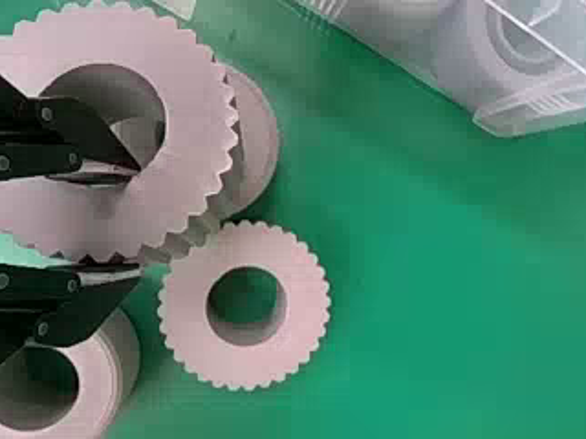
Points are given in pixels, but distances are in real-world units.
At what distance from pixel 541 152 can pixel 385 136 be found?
0.140 m

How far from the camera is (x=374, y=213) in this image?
30.7 centimetres

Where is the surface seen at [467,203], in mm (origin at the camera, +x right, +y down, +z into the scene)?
(143, -13, 319)

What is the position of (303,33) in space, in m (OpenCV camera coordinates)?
(0.008, -0.139, 0.296)

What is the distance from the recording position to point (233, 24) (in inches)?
11.34

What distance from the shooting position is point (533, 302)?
332mm

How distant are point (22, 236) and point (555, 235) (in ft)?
1.232

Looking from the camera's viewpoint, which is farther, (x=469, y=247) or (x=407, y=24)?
(x=469, y=247)

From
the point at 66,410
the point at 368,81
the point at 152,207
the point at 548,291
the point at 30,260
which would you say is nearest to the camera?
the point at 152,207

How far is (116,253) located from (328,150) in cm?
19.2

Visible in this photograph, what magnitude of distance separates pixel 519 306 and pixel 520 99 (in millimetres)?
176

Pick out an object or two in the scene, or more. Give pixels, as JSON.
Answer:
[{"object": "smaller toothed ring", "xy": [304, 306]}, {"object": "smooth ring", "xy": [97, 403]}]

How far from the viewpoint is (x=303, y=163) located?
0.977 feet

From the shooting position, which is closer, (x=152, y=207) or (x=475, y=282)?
(x=152, y=207)

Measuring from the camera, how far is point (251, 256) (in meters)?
0.242

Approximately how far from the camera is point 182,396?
0.286m

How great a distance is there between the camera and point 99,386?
0.223m

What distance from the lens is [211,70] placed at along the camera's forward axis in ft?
0.501
